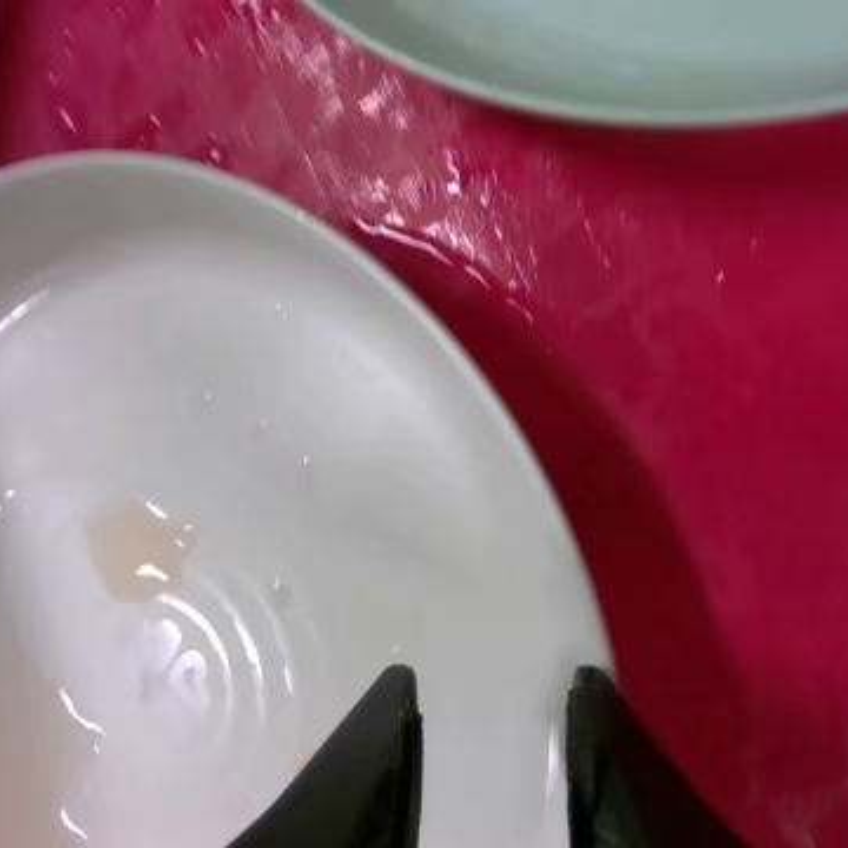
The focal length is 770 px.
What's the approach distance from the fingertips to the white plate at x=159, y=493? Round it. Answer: ~2 in
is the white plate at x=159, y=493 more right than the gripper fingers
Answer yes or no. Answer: no
